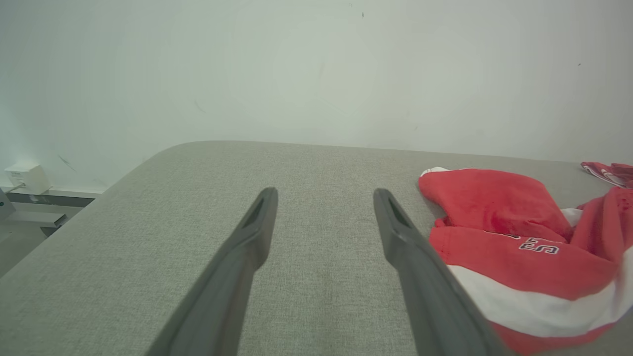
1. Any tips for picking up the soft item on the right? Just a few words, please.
Pinch a loose fold and lift gently.
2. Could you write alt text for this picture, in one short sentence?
Two gripper fingers reach over a plain grey surface with crumpled fabric lying to the right.
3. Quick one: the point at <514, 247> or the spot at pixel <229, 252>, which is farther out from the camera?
The point at <514, 247>
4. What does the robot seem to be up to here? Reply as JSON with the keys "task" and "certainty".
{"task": "possibly picking up or folding the cloth", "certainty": "low"}
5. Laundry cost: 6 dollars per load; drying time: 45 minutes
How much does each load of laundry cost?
Each load of laundry costs 6 dollars.
